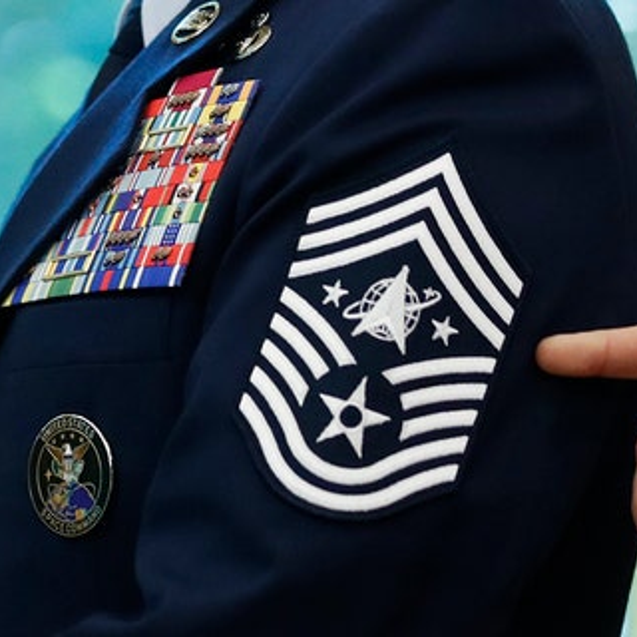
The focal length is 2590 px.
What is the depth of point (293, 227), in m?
1.018
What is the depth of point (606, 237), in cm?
105.3
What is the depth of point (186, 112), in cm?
111.8
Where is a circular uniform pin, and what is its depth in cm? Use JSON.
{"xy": [70, 474], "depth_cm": 106.5}
